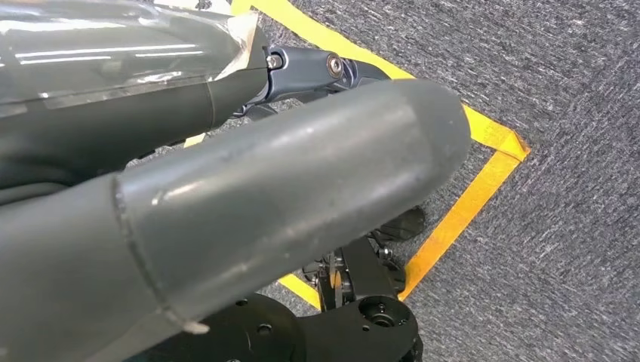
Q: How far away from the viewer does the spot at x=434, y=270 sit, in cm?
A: 25.6 centimetres
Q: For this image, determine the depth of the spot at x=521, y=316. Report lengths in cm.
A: 25.0 centimetres
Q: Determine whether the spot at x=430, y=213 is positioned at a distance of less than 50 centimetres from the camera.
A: yes
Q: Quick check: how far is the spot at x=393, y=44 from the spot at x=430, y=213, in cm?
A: 12.0 centimetres
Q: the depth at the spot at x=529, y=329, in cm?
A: 25.2 centimetres
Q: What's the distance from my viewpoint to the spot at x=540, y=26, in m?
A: 0.181 metres
